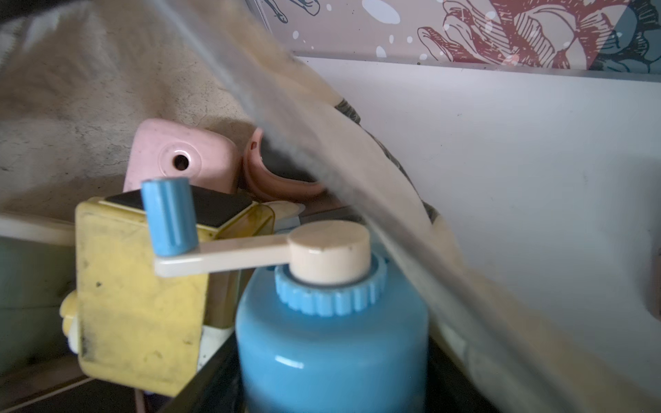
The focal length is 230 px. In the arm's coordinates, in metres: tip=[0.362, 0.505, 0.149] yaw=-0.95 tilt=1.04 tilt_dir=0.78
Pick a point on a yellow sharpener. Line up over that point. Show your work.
Yellow sharpener: at (139, 304)
Where the gripper would land: (330, 336)
Offset right in the picture ≈ -0.067 m
Offset up in the picture ≈ 0.008 m
Picture right, in the arm's axes = (cos(yaw), sin(yaw)) = (cos(-0.95), sin(-0.95)) = (0.582, -0.813)
Picture up, in the arm's axes = (-sin(yaw), cos(yaw)) = (0.813, 0.582)
Move = offset right × picture right + offset up × picture up = -0.067 × (0.582, -0.813) + 0.008 × (0.813, 0.582) = (-0.032, 0.059) m
Goal = tip + move = (0.362, 0.505) + (-0.032, 0.059) = (0.330, 0.564) m
Length of the move = √((-0.032)² + 0.059²) = 0.067 m
Already lined up (within 0.02 m)? 0.067 ≥ 0.02, so no
